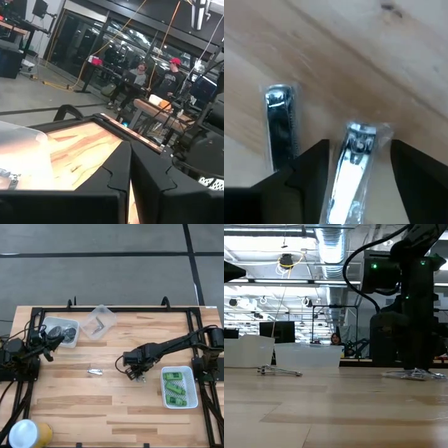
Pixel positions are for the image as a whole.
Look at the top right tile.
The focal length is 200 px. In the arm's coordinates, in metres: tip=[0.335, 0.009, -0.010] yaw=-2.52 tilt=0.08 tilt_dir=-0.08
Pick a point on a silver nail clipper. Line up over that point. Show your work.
Silver nail clipper: at (353, 162)
Where the gripper would land: (361, 147)
Error right in the image ≈ -0.004 m
Error up in the image ≈ -0.007 m
Image right, in the arm's axes = (cos(yaw), sin(yaw)) = (cos(-2.52), sin(-2.52)) = (-0.813, -0.582)
Image up, in the arm's axes = (-sin(yaw), cos(yaw)) = (0.582, -0.813)
Move = error right · image right + error up · image up = -0.004 · (-0.813, -0.582) + (-0.007) · (0.582, -0.813) = (-0.001, 0.008) m
New position = tip + move = (0.335, 0.009) + (-0.001, 0.008) = (0.334, 0.017) m
Distance to move = √((-0.001)² + 0.008²) = 0.008 m
Lined up before moving (within 0.02 m)? 0.008 < 0.02, so yes
